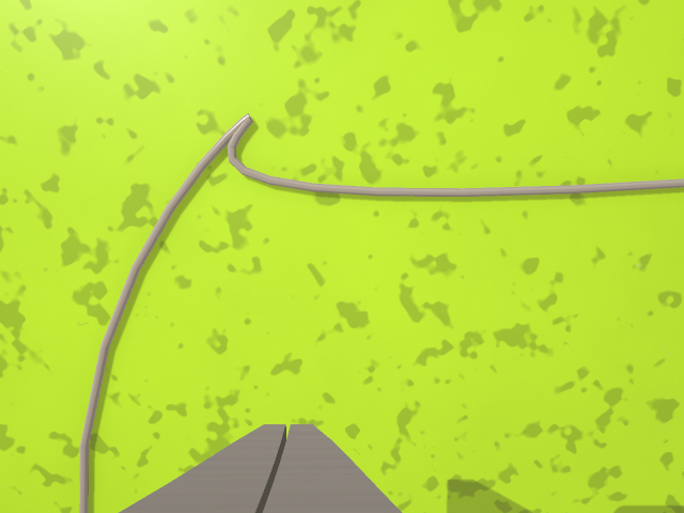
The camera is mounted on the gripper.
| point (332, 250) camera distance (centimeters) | 16 |
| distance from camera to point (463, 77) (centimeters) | 16 |
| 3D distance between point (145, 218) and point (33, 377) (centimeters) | 8 |
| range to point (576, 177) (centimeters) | 16 |
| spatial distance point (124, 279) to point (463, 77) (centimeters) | 15 |
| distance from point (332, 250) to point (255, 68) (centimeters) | 7 |
